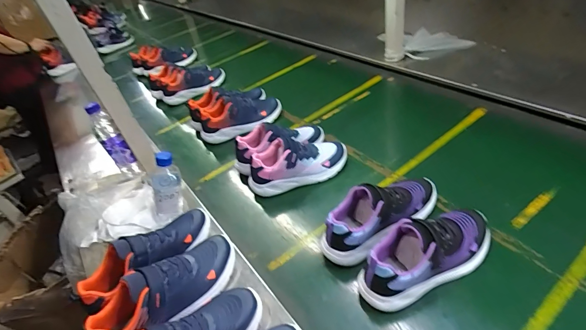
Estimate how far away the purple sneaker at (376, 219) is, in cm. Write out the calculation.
Opposite edges: (323, 254), (431, 180)
Real span parallel to the image plane ~ 24.6 cm
Apparent span = sqrt((431 - 323)**2 + (254 - 180)**2) = 131 px
Focal length ~ 330 px
Depth = focal length * real span / apparent span = 330 * 24.6 / 131 = 62.0 cm
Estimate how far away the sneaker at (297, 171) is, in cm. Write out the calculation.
Opposite edges: (247, 179), (346, 150)
Real span parallel to the image plane ~ 24.5 cm
Apparent span = sqrt((346 - 247)**2 + (179 - 150)**2) = 103 px
Depth = focal length * real span / apparent span = 330 * 24.5 / 103 = 78.5 cm
